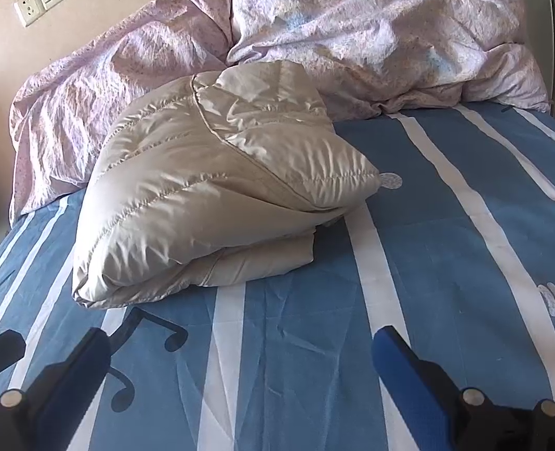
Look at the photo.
Who is nearer to the camera, the sheet at [451, 294] or the surface at [103, 52]? Tell me briefly.
The sheet at [451, 294], by the look of it.
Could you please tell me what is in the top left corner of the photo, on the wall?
It is a white electrical outlet or switch plate, only partly in view.
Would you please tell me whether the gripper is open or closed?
It is open.
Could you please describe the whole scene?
A shiny beige quilted garment, which looks like a folded puffer jacket, lies on a bed covered with a blue and white striped sheet. Behind it are pale, patterned pillows or bedding against a light wall. Dark gripper fingers reach in at the lower edge of the photo.
If I'm looking through this camera, how far away is the point at [347, 24]? Tell me briefly.
The camera is 15.9 inches from the point at [347, 24].
Would the surface at [29, 13] be more than 40 inches from the camera in this shot? (Y/N)
N.
what is distance of the surface at [162, 373] to the camera
Tell me briefly.
Maybe 9.2 inches.
